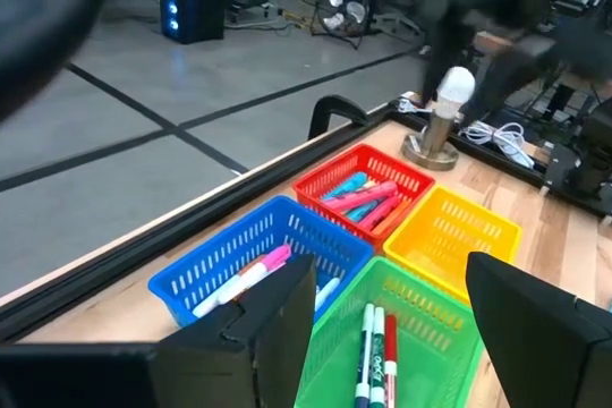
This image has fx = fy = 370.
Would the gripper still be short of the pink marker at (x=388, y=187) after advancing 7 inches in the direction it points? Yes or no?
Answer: yes
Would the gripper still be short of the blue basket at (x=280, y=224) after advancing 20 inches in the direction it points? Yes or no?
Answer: no
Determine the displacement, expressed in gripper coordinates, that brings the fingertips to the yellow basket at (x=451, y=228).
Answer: right: 4.0 inches; down: 5.0 inches; forward: 13.0 inches
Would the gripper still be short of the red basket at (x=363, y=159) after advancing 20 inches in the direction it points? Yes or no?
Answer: no
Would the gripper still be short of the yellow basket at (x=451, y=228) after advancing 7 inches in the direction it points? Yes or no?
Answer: yes
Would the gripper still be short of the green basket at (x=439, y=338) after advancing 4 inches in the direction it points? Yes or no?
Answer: yes
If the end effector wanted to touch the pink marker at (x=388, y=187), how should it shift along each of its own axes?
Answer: right: 0.9 inches; down: 3.2 inches; forward: 14.1 inches
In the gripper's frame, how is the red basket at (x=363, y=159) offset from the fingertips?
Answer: left: 0.4 inches; down: 2.1 inches; forward: 15.7 inches
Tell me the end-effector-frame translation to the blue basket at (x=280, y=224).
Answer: left: 3.7 inches; down: 3.6 inches; forward: 10.0 inches
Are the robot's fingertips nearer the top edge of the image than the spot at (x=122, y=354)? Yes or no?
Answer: yes
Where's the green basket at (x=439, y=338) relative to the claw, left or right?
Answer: right
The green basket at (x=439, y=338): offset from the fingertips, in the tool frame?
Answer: right: 2.3 inches; down: 6.7 inches; forward: 6.9 inches
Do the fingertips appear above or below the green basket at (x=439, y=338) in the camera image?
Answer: above
